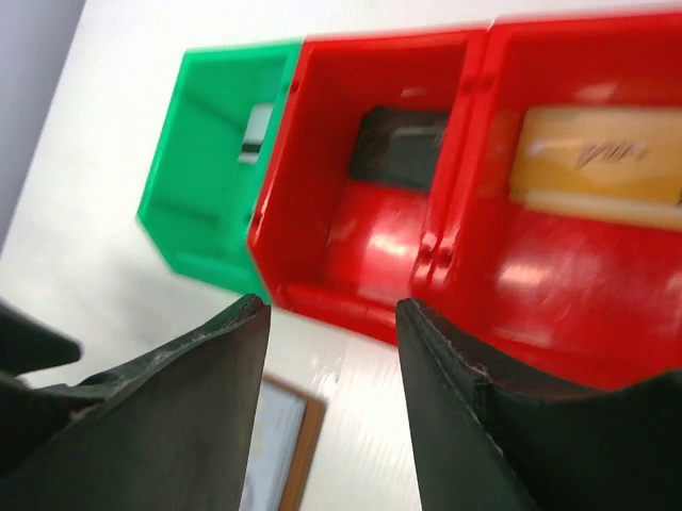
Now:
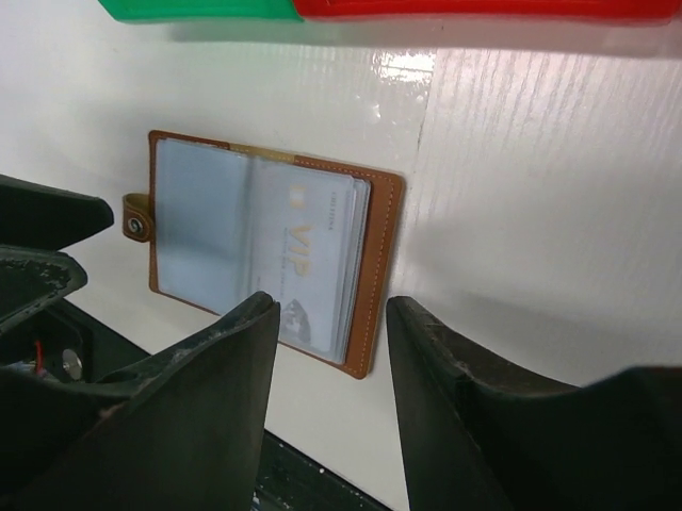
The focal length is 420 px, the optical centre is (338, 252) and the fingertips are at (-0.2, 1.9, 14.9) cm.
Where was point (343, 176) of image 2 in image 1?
[290, 395]
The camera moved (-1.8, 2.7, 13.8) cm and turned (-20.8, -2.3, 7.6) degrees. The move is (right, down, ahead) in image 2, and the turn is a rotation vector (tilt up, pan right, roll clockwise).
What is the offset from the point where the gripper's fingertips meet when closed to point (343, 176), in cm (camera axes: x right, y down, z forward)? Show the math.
Same point in image 1: (290, 395)
Lens distortion: small
Without the rotation = (290, 395) rotated by (20.8, 2.3, -7.6) degrees = (318, 241)
Disparity in y = 241 - 176 = 65 px
Pixels from centre = 241 - 252 = -11 px
Depth = (focal length * move down - pixels from centre * move ahead) / disparity = (420 * 2.7 - (-11) * 13.8) / 65 = (1134 - (-151.8)) / 65 = 1285.8 / 65 = 19.8 cm
Right of the camera = (x - centre x) * depth / focal length = (343 - 338) * 19.8 / 420 = 0.2 cm
Down from the camera = (y - centre y) * depth / focal length = (176 - 252) * 19.8 / 420 = -3.6 cm
Offset = (right, down, depth) - fingertips = (0.2, -3.6, 19.8) - (-0.2, 1.9, 14.9) = (0.4, -5.5, 4.9) cm
Would closing now pinch that exact spot? no
